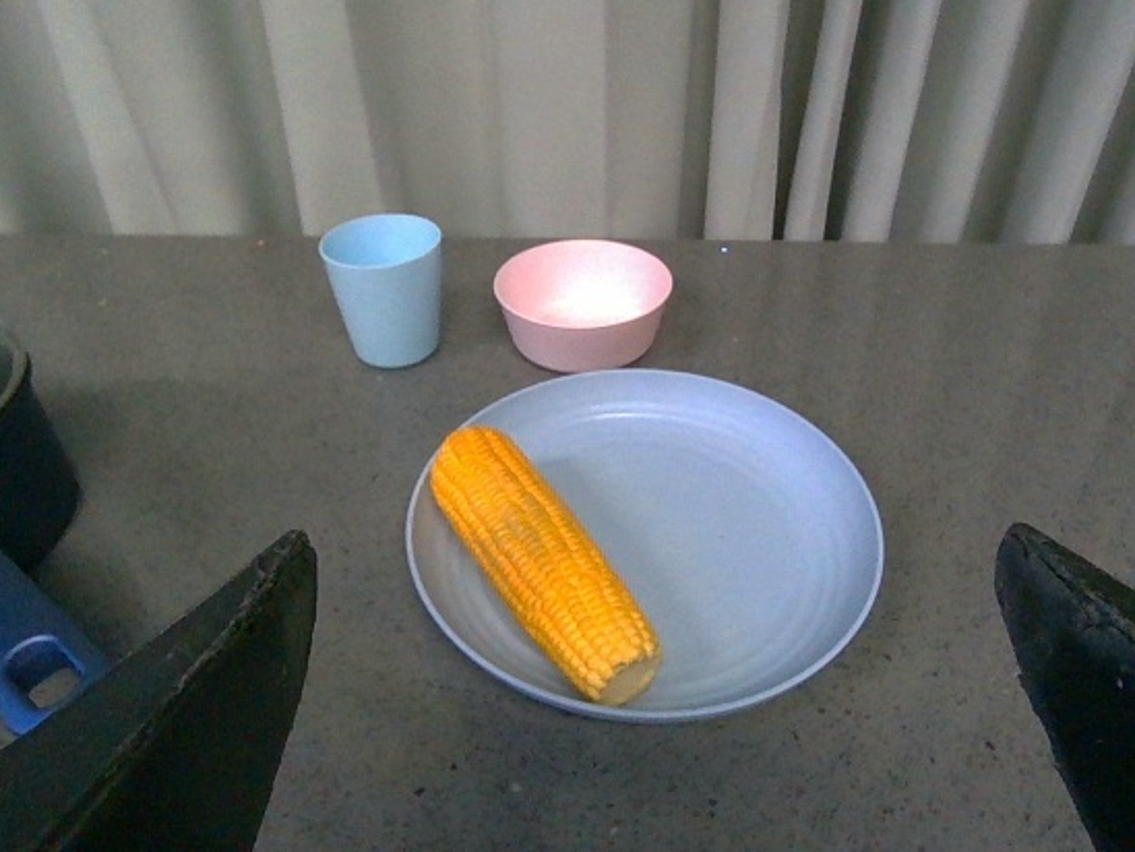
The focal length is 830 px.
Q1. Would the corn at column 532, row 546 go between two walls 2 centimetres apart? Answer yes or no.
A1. No.

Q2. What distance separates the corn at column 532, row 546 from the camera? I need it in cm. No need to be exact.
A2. ~35 centimetres.

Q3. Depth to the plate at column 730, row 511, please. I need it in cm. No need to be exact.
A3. ~43 centimetres.

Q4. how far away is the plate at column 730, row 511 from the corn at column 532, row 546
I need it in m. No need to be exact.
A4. ~0.13 metres.

